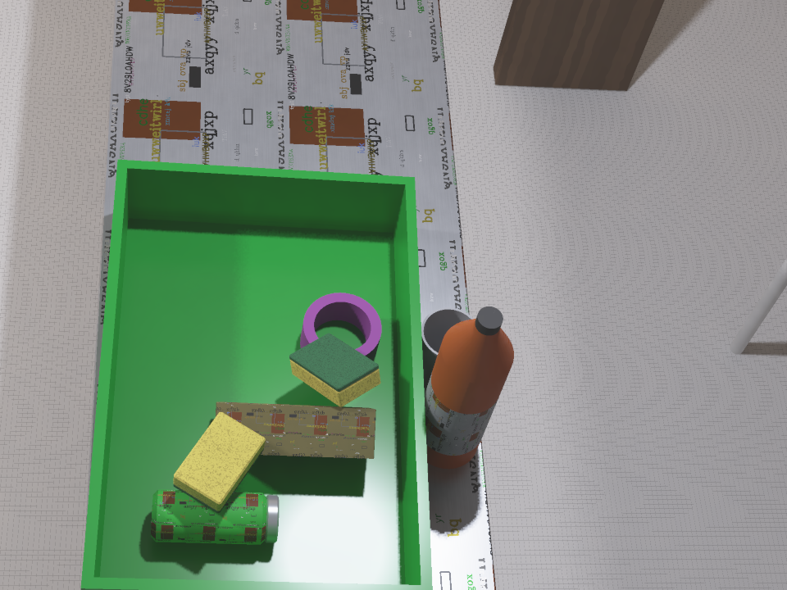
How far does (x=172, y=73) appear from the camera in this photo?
7.376 ft

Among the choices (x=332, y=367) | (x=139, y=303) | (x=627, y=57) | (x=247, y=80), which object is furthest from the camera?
(x=627, y=57)

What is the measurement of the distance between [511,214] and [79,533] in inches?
43.73

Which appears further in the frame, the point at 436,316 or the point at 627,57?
the point at 627,57

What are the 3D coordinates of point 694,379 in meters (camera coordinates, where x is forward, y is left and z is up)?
(2.992, -0.598, -0.168)

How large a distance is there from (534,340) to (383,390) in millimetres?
1023

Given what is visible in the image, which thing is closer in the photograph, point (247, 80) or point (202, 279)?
point (202, 279)

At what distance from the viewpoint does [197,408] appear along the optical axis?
1957 mm

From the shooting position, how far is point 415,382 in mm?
1887

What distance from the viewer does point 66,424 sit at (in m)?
2.754

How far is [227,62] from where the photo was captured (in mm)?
2274

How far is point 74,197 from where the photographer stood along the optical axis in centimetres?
301.8

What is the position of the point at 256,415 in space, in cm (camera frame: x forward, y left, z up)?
(186.5, 17.0, -15.0)

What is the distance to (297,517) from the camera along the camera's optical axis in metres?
1.896

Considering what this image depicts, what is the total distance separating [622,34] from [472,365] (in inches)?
64.17

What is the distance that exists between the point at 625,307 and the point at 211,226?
120.1 cm

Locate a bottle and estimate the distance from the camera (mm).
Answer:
(466, 388), 1781 mm

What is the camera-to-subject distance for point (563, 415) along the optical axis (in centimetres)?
290.8
